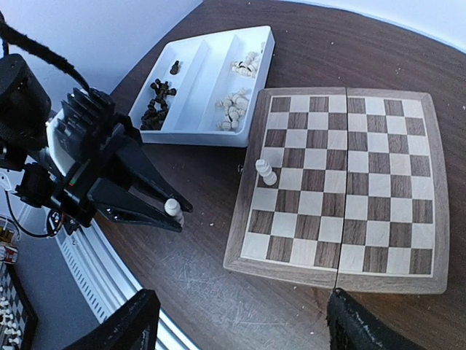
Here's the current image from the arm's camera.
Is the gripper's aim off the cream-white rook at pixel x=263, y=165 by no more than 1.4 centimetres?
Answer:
no
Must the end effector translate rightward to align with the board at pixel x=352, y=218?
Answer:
yes
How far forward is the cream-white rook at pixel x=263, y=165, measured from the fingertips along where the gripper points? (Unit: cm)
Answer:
about 20.1 centimetres
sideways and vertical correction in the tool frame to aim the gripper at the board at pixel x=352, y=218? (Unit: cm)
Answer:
right: 13.6 centimetres, down: 7.1 centimetres
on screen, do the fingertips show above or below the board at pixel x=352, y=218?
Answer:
below
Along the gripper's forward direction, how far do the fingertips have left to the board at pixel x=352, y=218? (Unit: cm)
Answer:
about 16.5 centimetres
